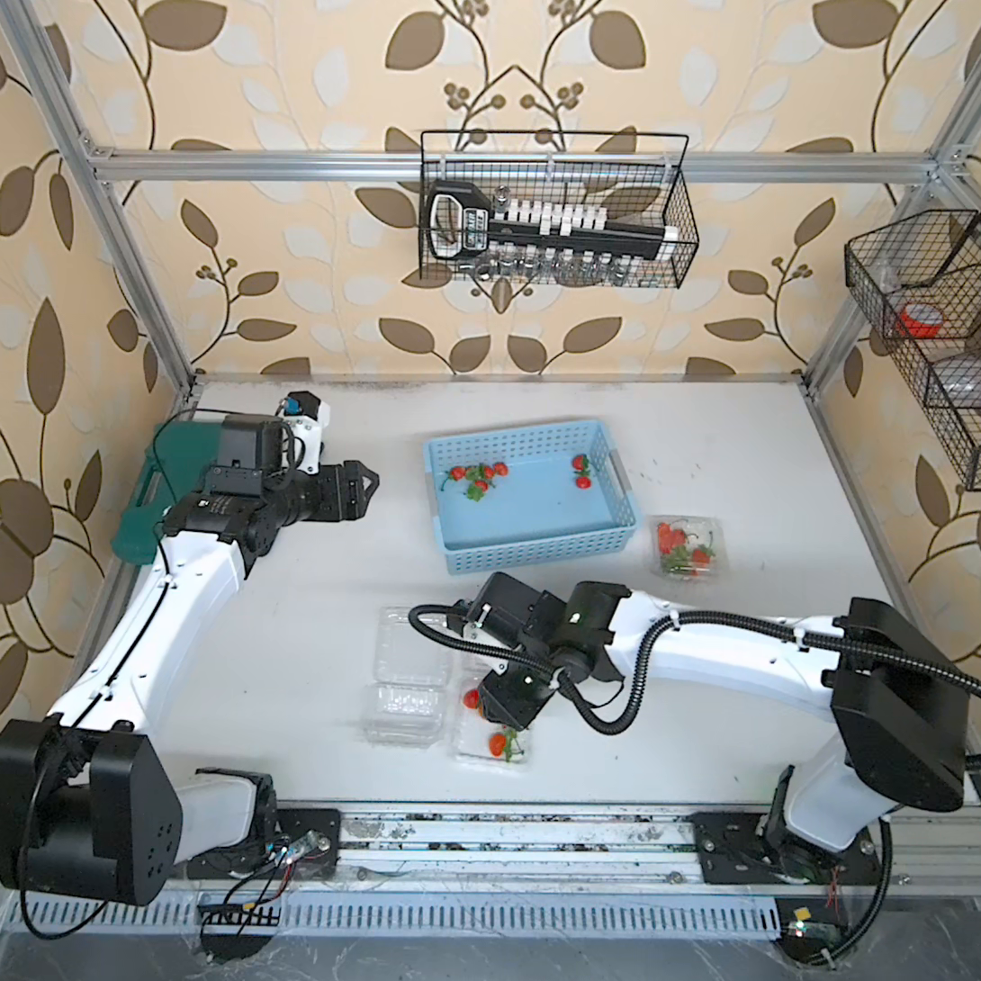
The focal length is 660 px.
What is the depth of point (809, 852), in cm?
64.6
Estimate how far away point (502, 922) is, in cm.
71.3
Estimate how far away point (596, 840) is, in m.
0.764
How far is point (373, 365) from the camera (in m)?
1.254
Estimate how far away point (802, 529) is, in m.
1.029
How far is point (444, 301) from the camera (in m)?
1.144
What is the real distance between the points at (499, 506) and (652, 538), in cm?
24.1
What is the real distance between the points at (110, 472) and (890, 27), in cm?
122.7
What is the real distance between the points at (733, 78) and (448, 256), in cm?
43.6
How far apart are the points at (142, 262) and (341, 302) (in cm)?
32.5
